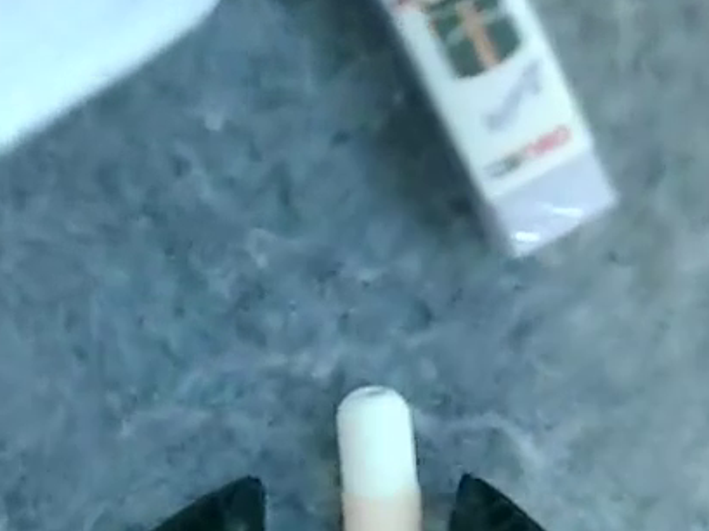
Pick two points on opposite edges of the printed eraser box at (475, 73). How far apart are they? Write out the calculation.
Real span ≈ 1.6 cm
Opposite edges: (428, 98), (547, 37)
Span in pixels = √((547 - 428)² + (98 - 37)²) = 134 px
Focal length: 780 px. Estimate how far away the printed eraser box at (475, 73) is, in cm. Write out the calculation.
Distance = focal length × real span / span in pixels = 780 × 1.6 / 134 = 9.3 cm
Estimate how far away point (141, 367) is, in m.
0.12
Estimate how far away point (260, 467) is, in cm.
12.4
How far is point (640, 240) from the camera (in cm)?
11.8
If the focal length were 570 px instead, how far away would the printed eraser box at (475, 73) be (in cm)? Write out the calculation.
Distance = focal length × real span / span in pixels = 570 × 1.6 / 134 = 6.8 cm
